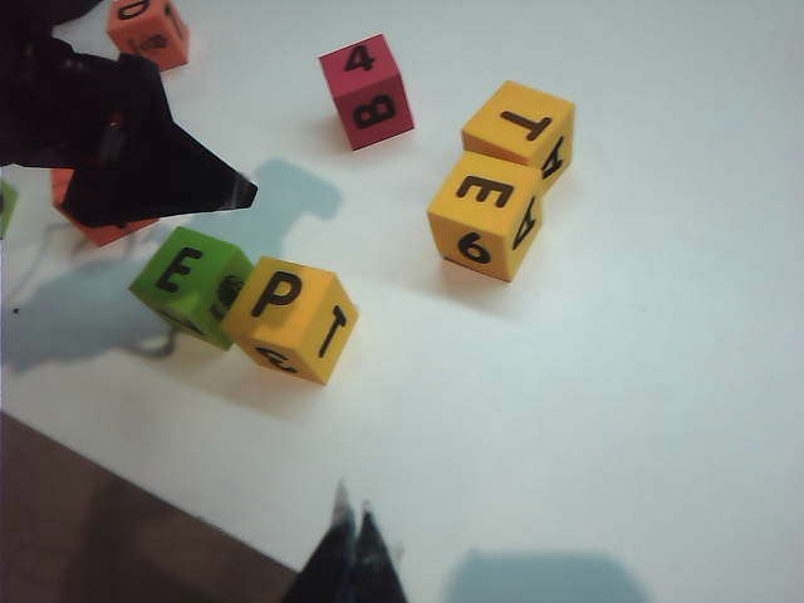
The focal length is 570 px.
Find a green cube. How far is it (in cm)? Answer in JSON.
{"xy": [191, 283], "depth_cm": 33.7}
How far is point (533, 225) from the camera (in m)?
0.348
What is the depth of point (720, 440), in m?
0.281
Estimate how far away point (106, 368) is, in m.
0.379
